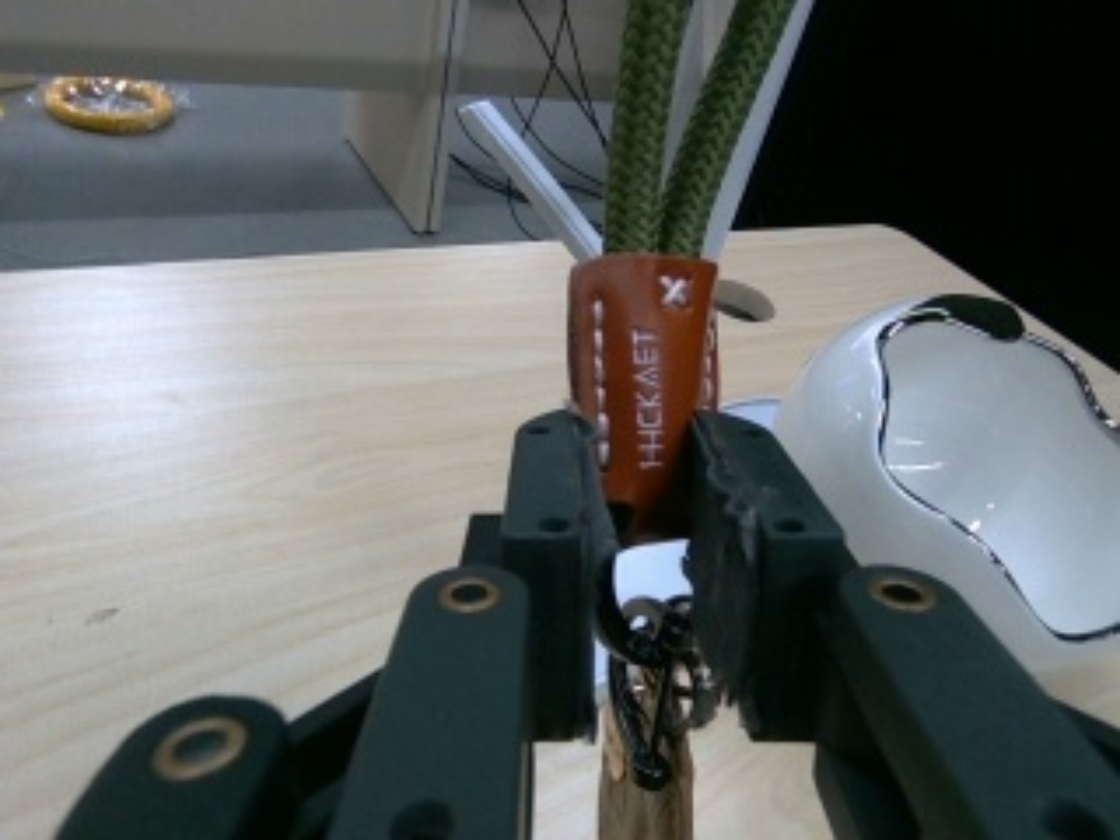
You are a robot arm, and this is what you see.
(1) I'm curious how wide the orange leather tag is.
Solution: ~2.1 cm
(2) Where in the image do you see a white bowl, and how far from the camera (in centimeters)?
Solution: (992, 474), 31.4 cm
